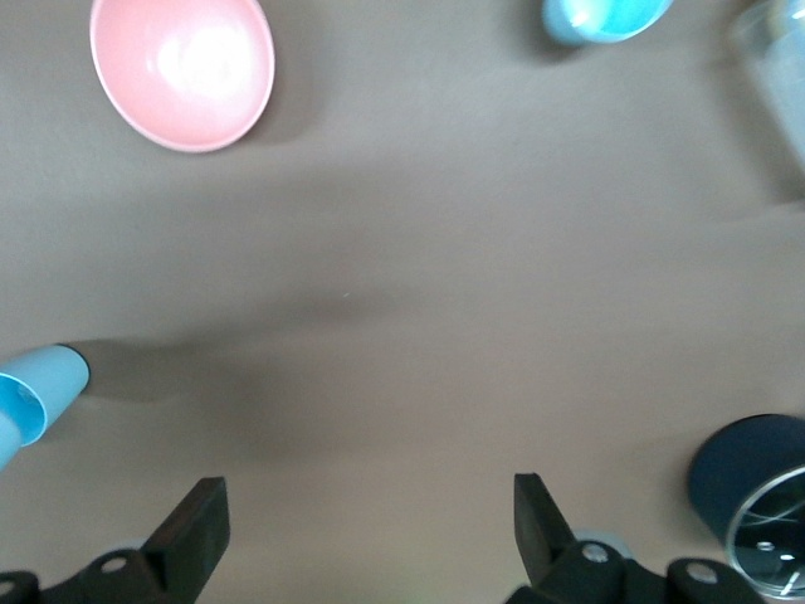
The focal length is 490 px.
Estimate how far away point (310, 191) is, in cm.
44.4
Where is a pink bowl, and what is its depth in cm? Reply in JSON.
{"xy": [183, 66], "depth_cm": 39.7}
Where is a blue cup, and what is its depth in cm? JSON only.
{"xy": [747, 471], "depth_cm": 47.8}
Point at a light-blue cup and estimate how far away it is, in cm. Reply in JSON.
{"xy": [574, 22], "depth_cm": 35.5}
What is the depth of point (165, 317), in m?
0.483
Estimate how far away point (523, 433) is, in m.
0.530
